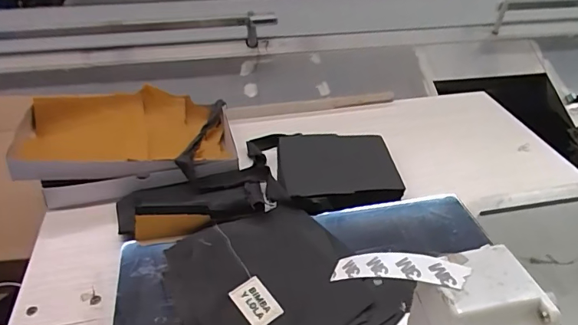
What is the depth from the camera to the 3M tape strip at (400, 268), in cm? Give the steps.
Edges: (336, 264), (470, 273)
Physical size across the view ≈ 6.7 cm
Apparent size = √((470 - 336)² + (273 - 264)²) = 134 px
Focal length ≈ 440 px
Depth = focal length × physical size / apparent size = 440 × 6.7 / 134 = 22.0 cm
